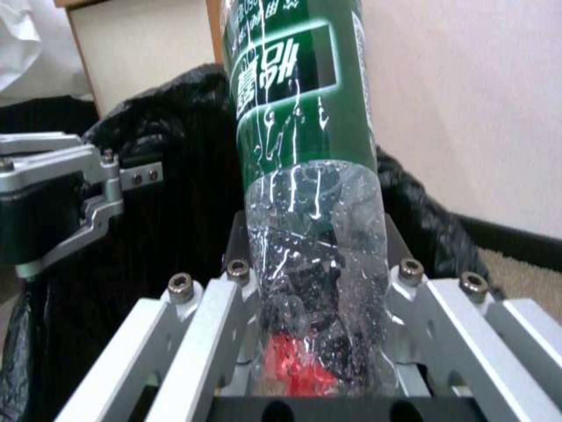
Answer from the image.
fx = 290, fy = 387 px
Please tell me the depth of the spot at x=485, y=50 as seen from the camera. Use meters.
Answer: 0.481 m.
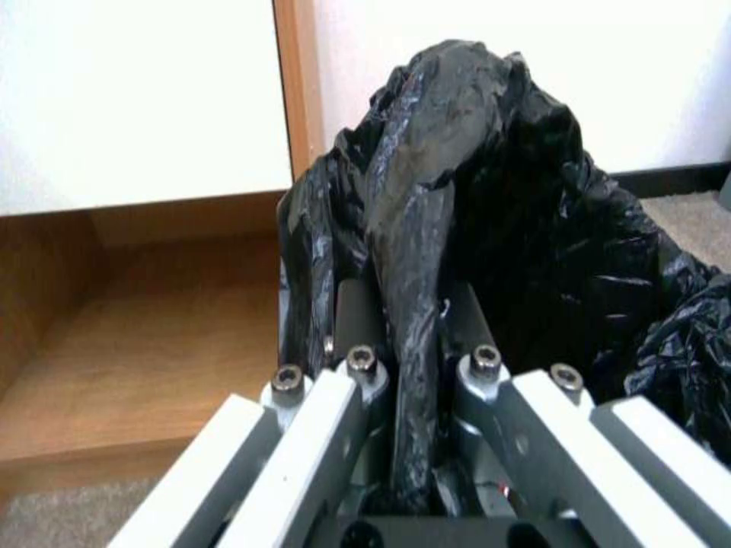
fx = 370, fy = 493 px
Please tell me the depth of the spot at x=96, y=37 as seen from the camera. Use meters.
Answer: 0.208 m.
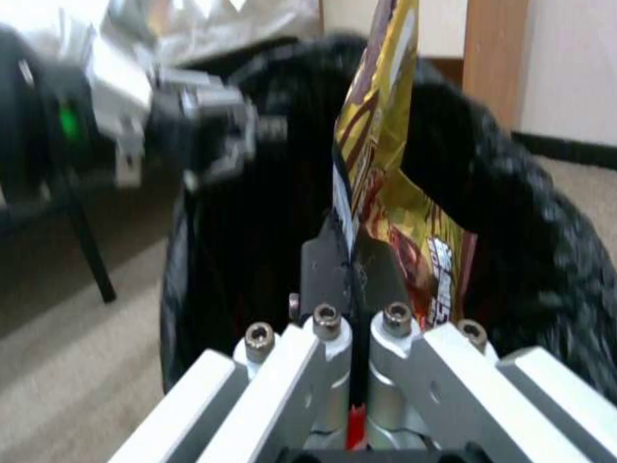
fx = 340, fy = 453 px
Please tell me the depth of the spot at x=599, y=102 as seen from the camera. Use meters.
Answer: 0.810 m.
